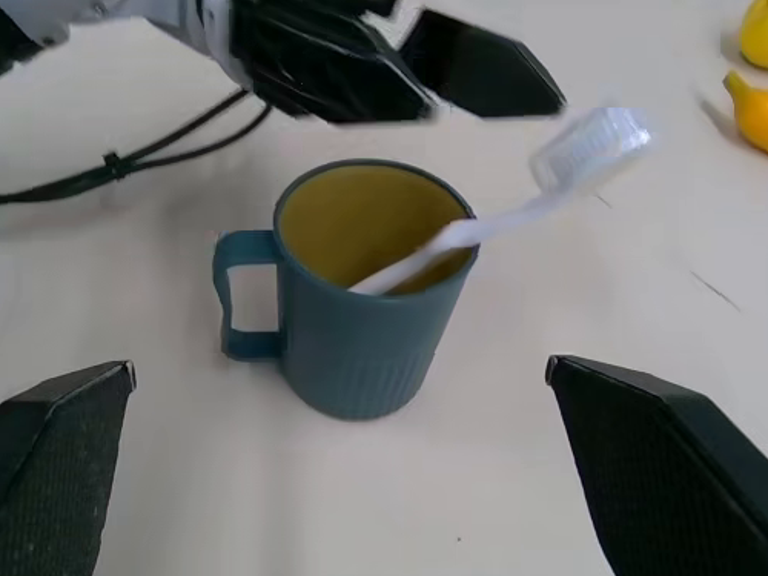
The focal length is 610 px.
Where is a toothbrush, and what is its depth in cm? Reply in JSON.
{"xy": [622, 140], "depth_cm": 18.6}
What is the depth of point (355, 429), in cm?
27.8
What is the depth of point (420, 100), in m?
0.178
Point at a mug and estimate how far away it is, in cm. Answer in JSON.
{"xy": [352, 352], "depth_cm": 23.9}
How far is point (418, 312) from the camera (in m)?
0.222
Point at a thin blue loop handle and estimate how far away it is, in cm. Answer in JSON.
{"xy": [240, 248], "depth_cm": 23.1}
